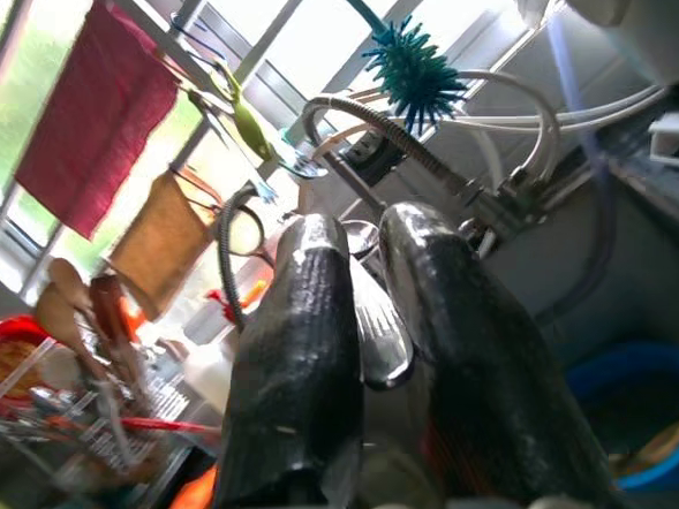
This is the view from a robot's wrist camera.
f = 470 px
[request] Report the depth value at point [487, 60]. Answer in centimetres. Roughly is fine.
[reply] The depth is 56 cm.
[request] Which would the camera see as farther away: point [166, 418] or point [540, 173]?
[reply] Point [166, 418] is further away.
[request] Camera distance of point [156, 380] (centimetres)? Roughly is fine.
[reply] Estimated at 79 cm.
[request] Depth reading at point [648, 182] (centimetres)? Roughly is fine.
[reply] 33 cm.
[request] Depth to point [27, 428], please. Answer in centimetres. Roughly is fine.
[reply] Close to 65 cm.
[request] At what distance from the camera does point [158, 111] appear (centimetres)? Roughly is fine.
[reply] Somewhere near 66 cm.
